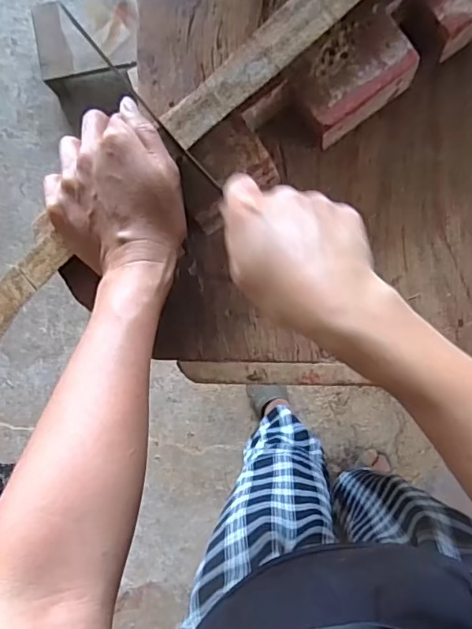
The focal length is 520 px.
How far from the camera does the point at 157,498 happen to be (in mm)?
1257

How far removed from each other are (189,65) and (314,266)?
0.245 metres

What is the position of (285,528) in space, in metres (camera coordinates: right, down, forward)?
(0.053, 0.230, 0.533)

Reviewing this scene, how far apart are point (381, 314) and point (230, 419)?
101.1 centimetres

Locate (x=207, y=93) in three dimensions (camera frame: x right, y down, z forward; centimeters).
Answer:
(-1.9, -15.1, 39.2)

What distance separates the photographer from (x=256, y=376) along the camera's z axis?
0.429 metres

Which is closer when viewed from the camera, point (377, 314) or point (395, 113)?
point (377, 314)

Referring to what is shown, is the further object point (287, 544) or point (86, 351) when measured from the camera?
point (287, 544)

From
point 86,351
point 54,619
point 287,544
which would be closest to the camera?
point 54,619

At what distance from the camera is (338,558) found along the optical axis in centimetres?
38.7

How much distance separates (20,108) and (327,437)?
1.104m

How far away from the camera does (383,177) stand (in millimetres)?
429

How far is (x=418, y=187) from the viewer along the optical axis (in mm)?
423

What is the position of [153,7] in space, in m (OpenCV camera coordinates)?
(-0.065, -0.241, 0.462)

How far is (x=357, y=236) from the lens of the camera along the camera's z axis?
322mm

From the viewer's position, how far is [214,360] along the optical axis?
43.7 cm

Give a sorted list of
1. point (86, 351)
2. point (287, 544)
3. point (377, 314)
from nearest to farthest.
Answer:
point (377, 314) < point (86, 351) < point (287, 544)

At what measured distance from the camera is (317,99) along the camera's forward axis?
395 mm

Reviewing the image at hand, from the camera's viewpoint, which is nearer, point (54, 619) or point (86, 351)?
point (54, 619)

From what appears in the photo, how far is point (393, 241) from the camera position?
1.384ft

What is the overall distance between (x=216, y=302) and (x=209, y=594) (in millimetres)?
285

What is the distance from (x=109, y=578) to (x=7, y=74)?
4.722 ft

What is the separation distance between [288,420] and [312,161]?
77.0 cm
